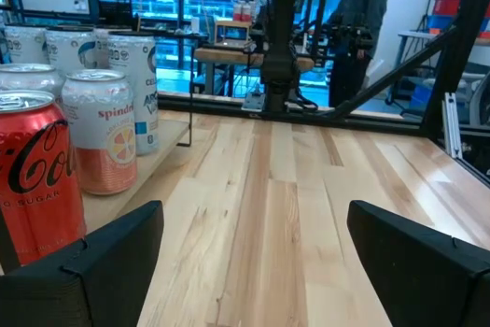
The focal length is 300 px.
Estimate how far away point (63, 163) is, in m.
0.215
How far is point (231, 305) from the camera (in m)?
0.266
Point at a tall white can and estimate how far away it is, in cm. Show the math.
Position in the image: (71, 38)
Opposite edges: (48, 51), (94, 48)
Apparent span = sqrt((94 - 48)^2 + (51 - 48)^2) = 46 px
True span: about 5.3 cm
Distance from the camera = focal length * true span / apparent span = 300 * 5.3 / 46 = 34.6 cm
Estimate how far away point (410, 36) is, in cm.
356.6
